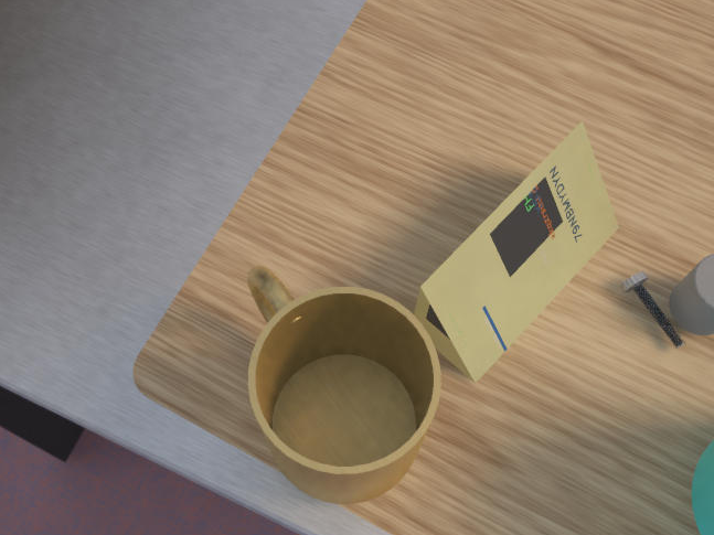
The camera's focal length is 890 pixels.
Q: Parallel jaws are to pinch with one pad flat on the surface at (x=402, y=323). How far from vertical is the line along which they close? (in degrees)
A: About 90 degrees.
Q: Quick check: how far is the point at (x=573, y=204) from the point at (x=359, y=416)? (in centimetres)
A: About 15.6 centimeters.
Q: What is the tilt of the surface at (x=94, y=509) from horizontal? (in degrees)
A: About 0 degrees.
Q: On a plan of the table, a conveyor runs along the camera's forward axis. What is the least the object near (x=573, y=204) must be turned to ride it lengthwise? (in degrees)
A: About 41 degrees.
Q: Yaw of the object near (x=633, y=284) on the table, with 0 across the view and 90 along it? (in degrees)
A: About 61 degrees.
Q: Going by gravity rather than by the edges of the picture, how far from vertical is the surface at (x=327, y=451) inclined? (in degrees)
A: About 90 degrees.
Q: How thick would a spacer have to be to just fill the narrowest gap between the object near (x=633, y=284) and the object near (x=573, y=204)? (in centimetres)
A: About 2.2 centimeters.
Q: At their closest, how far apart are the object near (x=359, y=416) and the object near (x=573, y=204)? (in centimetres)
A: About 2.3 centimeters.
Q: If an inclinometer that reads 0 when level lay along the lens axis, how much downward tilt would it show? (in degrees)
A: About 68 degrees.
